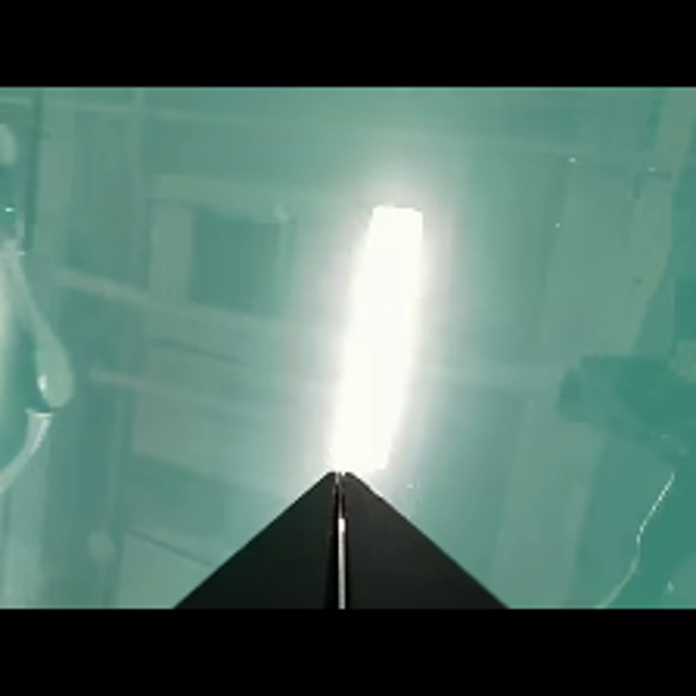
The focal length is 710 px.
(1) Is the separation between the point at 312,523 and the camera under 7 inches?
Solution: Yes.
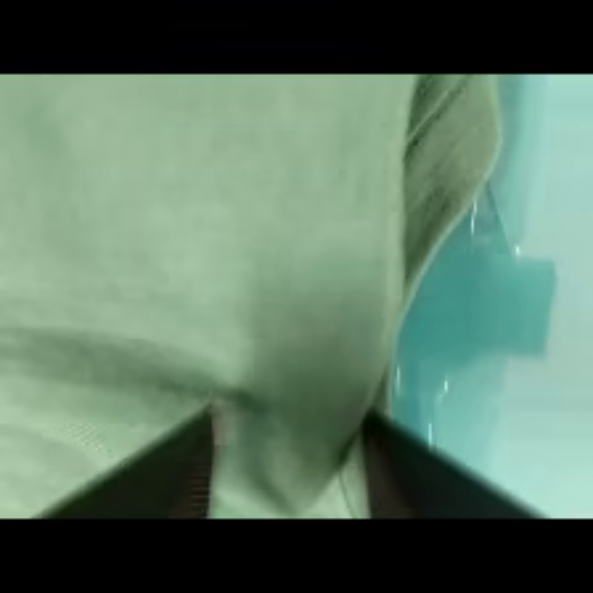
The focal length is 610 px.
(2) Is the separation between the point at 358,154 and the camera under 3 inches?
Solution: No.
